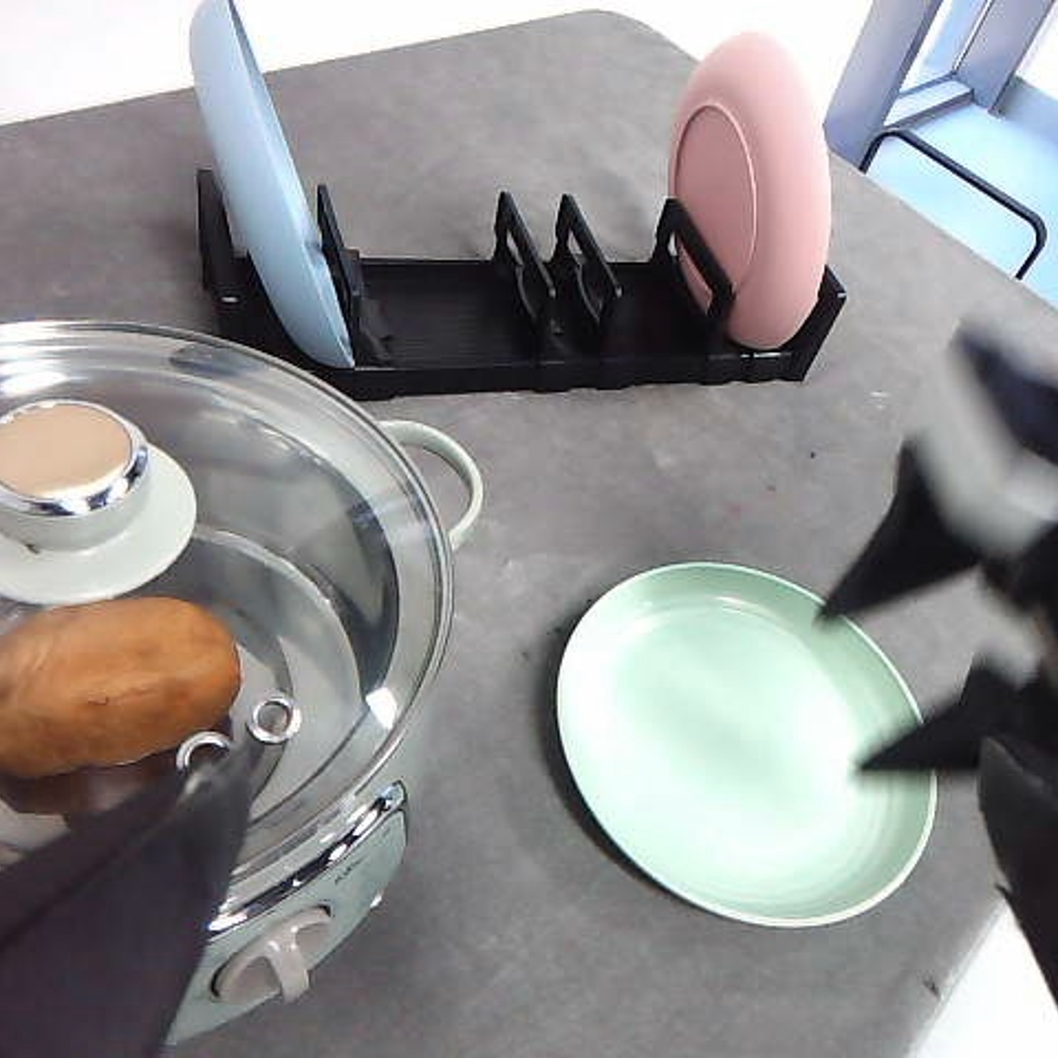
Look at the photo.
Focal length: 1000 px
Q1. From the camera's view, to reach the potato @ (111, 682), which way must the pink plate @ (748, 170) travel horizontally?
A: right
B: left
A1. B: left

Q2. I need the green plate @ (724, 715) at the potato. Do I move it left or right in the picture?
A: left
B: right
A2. A: left

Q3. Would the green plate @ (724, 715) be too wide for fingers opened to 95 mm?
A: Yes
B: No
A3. A: Yes

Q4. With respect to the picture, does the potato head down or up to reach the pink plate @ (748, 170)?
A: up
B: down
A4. A: up

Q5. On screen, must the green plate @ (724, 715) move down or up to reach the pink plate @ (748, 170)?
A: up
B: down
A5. A: up

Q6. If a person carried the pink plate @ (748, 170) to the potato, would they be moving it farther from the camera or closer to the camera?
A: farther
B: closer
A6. B: closer

